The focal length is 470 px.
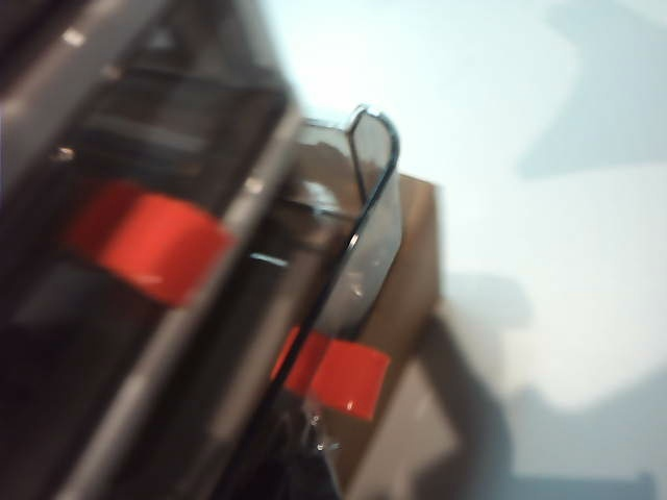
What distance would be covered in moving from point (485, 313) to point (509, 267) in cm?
2.9

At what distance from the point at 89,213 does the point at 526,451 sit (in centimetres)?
19.2

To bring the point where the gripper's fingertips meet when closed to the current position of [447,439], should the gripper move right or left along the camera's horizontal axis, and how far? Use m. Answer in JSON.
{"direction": "right", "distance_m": 0.056}

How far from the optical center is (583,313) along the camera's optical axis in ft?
0.748

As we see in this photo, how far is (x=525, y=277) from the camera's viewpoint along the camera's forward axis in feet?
0.796

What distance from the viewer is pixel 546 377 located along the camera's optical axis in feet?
0.708

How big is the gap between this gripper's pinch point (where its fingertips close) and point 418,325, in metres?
0.135

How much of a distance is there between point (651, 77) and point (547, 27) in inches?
3.16

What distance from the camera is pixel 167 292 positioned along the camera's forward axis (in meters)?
0.090

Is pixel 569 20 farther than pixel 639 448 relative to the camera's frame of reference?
Yes

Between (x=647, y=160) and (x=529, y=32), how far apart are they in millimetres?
132

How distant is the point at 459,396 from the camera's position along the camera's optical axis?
0.219 m

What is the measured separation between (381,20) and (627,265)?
0.258 m

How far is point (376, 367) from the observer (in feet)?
0.383

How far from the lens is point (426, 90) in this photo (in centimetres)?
32.6

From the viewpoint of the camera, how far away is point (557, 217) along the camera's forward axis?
0.843 ft

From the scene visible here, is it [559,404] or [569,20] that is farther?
[569,20]

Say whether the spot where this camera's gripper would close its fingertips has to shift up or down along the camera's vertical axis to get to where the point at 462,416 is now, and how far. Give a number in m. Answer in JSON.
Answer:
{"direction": "down", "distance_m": 0.036}

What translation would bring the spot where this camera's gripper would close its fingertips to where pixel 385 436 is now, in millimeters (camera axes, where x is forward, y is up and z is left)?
(120, -46, -29)

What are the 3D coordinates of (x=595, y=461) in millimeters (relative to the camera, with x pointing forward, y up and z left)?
(195, -87, -104)

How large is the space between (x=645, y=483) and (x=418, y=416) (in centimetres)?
9.2

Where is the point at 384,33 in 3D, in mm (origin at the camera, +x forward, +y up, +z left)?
(365, 167, -32)

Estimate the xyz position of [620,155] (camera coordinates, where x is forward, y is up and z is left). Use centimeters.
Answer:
(27.0, 5.4, -15.8)

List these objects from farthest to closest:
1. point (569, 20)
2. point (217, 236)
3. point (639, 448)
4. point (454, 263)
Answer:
point (569, 20), point (454, 263), point (639, 448), point (217, 236)

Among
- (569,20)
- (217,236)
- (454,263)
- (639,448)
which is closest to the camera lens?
(217,236)

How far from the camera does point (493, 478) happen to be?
0.653 feet

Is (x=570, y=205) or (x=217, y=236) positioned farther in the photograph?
(x=570, y=205)
